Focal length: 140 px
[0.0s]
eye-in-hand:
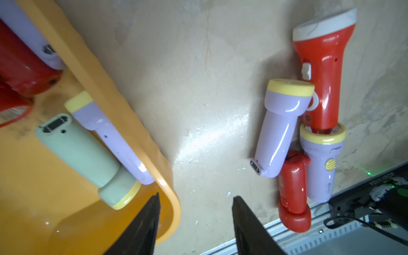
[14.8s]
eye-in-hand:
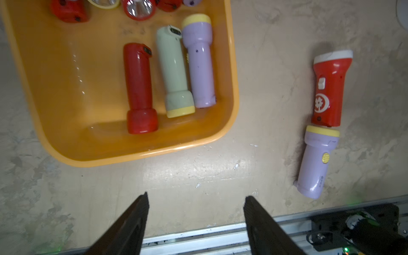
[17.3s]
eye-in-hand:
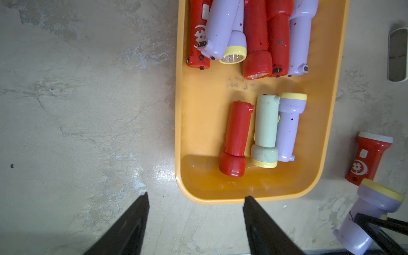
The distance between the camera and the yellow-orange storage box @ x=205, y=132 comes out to 26.5 centimeters.
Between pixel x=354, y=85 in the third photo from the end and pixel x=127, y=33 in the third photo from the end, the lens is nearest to pixel x=127, y=33 in the third photo from the end.
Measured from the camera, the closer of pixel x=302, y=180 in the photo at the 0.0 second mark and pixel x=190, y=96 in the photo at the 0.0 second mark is pixel x=190, y=96 in the photo at the 0.0 second mark.
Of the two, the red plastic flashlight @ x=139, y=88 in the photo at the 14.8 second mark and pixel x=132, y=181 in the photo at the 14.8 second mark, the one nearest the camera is the red plastic flashlight @ x=139, y=88 in the photo at the 14.8 second mark.
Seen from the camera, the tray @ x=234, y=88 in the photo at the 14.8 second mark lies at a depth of 18.8 centimeters.
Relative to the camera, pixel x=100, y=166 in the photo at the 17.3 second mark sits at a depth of 24.3 centimeters.
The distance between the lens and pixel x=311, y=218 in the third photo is 33.4 centimeters.
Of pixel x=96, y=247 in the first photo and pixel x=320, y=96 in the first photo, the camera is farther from pixel x=96, y=247 in the first photo.
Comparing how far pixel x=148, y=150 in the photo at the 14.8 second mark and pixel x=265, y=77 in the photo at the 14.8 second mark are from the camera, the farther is pixel x=265, y=77 in the photo at the 14.8 second mark.
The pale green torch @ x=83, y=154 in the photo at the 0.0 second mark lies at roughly 14.8 centimeters from the camera.
